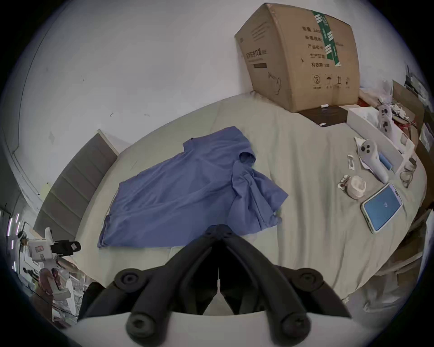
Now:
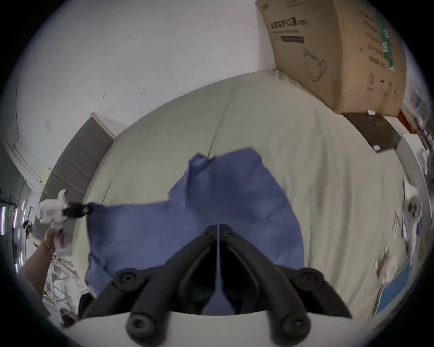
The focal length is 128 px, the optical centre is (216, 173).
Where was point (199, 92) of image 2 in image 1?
[194, 114]
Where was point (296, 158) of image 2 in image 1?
[258, 139]
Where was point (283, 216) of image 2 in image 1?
[252, 165]
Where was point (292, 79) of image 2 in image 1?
[263, 96]
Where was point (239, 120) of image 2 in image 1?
[223, 127]
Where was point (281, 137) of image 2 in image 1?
[250, 131]
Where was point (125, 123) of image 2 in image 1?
[129, 141]
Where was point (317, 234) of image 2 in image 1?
[275, 171]
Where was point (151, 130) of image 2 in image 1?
[157, 142]
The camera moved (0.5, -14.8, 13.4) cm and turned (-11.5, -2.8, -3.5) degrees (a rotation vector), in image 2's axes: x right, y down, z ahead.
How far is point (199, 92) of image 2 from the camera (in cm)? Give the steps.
Match in image 1: (194, 114)
Lens distortion: too large to triangulate
Depth by eye: about 65.2 cm
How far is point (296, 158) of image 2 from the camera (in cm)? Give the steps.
Match in image 1: (258, 139)
Lens distortion: too large to triangulate
Depth by eye: about 22.8 cm
